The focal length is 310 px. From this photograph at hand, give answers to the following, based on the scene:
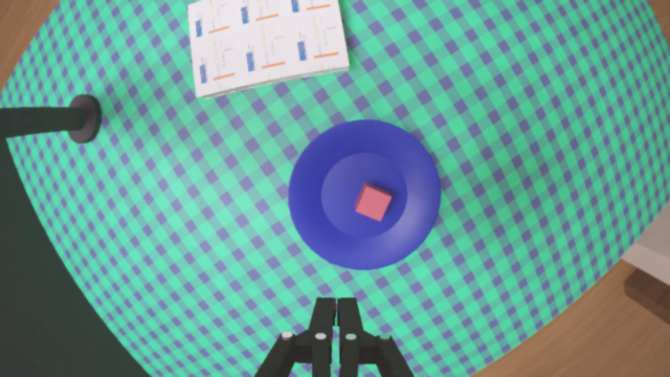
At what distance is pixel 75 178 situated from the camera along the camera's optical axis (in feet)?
1.503

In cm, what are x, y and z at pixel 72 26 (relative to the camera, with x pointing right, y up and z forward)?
(-51.6, 31.8, 40.5)

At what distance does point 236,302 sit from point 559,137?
61.0 centimetres

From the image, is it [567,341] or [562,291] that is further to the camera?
[567,341]

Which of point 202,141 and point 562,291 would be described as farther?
point 562,291

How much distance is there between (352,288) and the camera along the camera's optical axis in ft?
1.563

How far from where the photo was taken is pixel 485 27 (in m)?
0.400

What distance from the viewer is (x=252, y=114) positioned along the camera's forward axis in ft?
1.422

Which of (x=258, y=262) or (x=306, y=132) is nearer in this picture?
(x=306, y=132)

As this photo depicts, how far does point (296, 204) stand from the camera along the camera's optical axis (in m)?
0.439

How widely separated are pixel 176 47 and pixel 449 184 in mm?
472

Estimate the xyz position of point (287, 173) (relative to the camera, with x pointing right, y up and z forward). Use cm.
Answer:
(-6.8, 2.2, 44.7)

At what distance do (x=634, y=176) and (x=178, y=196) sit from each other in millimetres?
859

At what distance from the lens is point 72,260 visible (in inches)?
19.28

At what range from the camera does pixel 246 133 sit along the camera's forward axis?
1.438 ft

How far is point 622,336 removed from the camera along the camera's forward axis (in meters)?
1.381

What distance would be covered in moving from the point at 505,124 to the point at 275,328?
499mm
